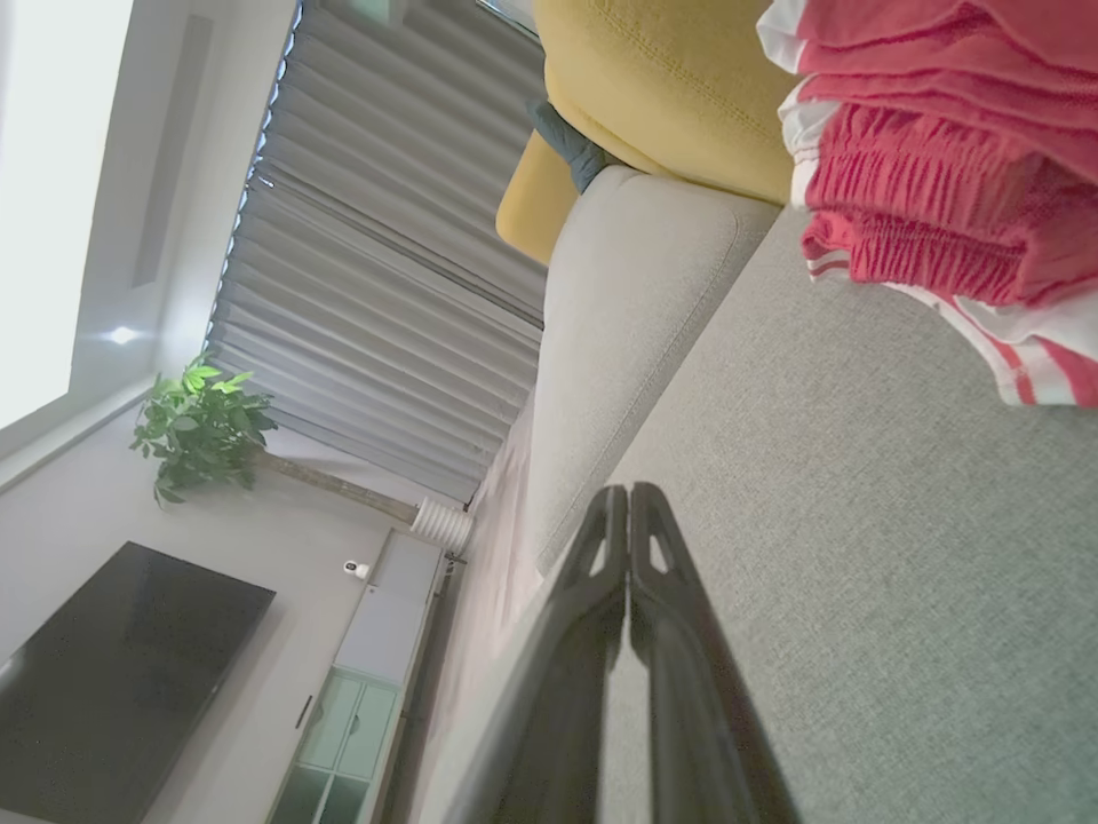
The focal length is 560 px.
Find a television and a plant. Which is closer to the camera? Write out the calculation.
Television: pixel (84, 664), depth: about 214.3 cm
Plant: pixel (198, 424), depth: about 309.5 cm
Compare the depths: 214.3 < 309.5
Answer: television
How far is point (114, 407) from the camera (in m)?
3.321
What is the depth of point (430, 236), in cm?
358.0
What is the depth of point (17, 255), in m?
2.243
